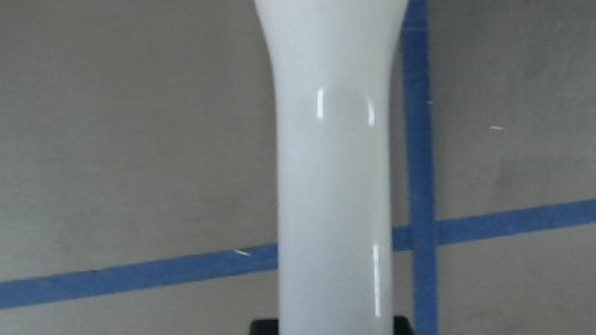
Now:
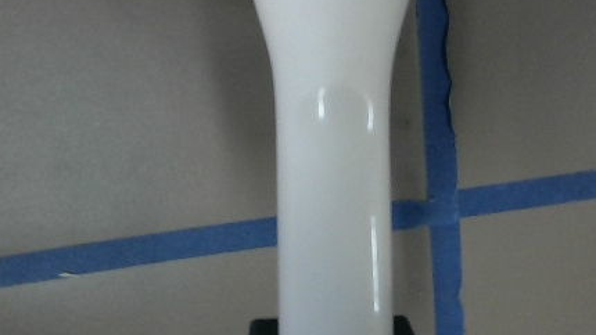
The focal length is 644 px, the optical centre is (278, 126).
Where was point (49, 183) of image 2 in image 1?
out of view
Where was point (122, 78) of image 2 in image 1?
out of view
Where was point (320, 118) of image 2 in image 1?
moved
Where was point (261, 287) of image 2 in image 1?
out of view
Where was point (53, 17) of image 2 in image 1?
out of view
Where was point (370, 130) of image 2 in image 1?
moved
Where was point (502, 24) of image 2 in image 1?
out of view
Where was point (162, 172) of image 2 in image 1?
out of view
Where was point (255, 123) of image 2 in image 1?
out of view
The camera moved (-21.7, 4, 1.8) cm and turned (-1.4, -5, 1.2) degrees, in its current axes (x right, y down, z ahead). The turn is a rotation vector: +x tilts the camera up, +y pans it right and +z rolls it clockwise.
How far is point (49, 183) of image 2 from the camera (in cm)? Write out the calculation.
In image 1: out of view, so can't triangulate
Depth by eye ~ 19.2 cm
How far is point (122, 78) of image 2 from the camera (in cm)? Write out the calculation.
In image 1: out of view, so can't triangulate
Depth by eye ~ 18.5 cm
